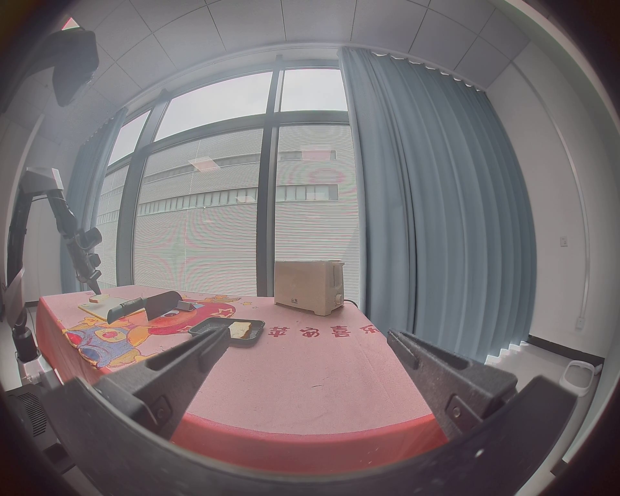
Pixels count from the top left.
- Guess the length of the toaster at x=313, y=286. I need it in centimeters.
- I'd say 23.8 cm.
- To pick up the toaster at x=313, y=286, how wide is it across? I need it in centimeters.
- Looks like 14.8 cm.
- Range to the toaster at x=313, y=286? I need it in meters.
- 0.490 m, roughly.
